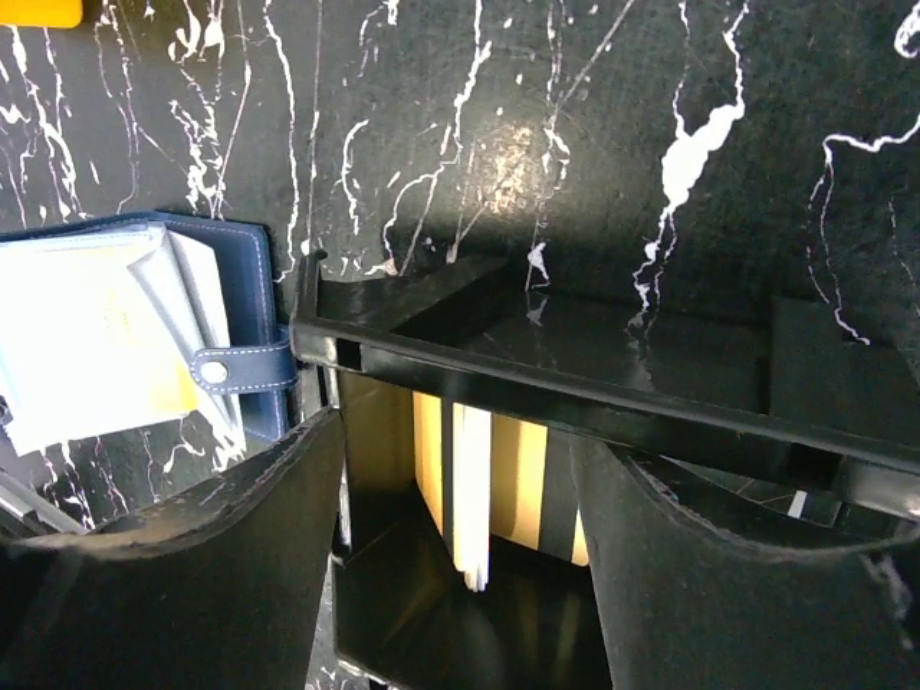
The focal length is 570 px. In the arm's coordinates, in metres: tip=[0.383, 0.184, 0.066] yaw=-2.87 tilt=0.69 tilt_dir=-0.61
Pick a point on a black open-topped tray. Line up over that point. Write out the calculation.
Black open-topped tray: at (791, 403)
Going straight down, the gripper lands at: (479, 406)
Error right in the image ≈ 0.072 m
Error up in the image ≈ 0.025 m
Image right, in the arm's axes = (cos(yaw), sin(yaw)) = (cos(-2.87), sin(-2.87)) = (-0.963, -0.268)
Image up, in the arm's axes = (-sin(yaw), cos(yaw)) = (0.268, -0.963)
Move = error right × image right + error up × image up = 0.072 × (-0.963, -0.268) + 0.025 × (0.268, -0.963) = (-0.063, -0.043) m
Goal = tip + move = (0.383, 0.184) + (-0.063, -0.043) = (0.320, 0.141) m
Length of the move = √((-0.063)² + (-0.043)²) = 0.076 m
Lined up before moving (within 0.02 m)? 0.076 ≥ 0.02, so no
